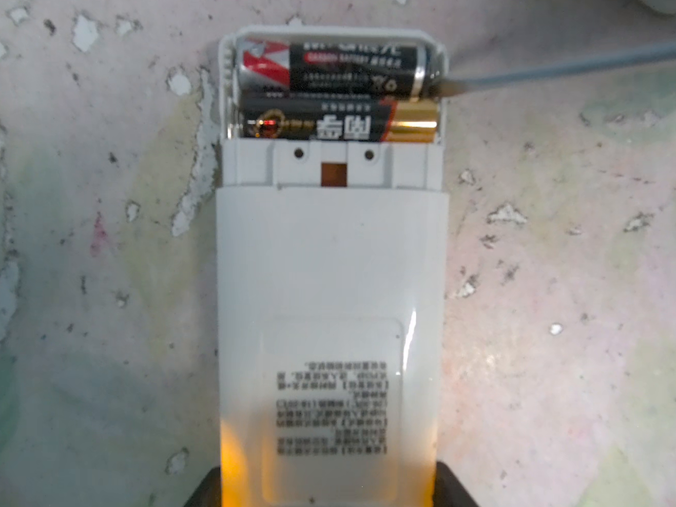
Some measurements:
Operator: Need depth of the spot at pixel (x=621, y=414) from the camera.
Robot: Approximately 4.0 in
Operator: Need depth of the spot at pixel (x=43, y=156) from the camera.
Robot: Approximately 3.5 in
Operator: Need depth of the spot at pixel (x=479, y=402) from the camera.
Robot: Approximately 3.8 in
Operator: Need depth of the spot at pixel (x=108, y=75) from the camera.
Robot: Approximately 3.5 in
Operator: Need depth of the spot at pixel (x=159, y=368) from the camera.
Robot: Approximately 3.6 in
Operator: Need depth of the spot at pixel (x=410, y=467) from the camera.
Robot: Approximately 3.0 in
